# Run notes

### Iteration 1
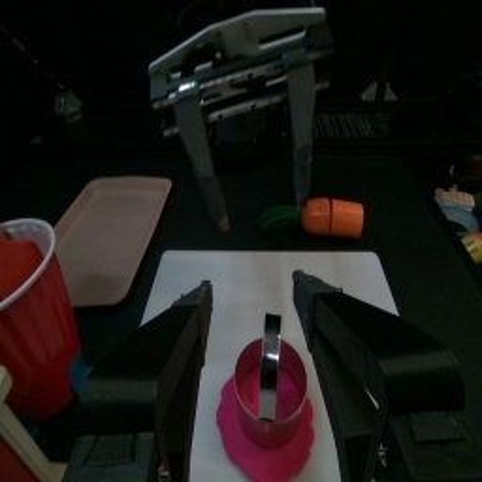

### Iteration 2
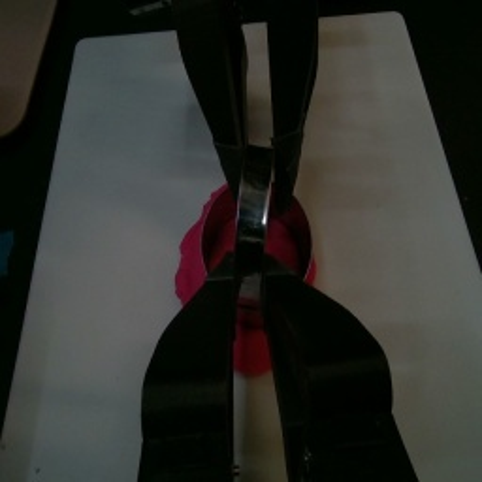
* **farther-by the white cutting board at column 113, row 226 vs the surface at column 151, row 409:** 8.5cm
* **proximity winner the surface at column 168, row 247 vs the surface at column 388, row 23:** The surface at column 168, row 247
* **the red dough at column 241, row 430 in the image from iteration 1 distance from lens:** 21.9cm
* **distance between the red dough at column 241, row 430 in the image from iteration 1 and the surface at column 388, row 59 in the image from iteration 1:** 60.5cm
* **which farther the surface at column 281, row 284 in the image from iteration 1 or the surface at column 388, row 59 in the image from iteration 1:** The surface at column 388, row 59 in the image from iteration 1
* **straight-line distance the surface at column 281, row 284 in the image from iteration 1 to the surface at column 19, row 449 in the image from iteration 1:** 24.8cm
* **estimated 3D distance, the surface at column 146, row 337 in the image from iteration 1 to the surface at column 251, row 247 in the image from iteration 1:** 29.2cm
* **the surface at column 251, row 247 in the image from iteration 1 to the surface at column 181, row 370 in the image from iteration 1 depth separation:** 28.7cm
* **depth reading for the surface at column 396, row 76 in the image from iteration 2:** 17.6cm
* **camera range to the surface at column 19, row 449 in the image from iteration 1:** 17.5cm
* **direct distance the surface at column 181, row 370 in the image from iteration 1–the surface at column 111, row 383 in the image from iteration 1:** 2.5cm
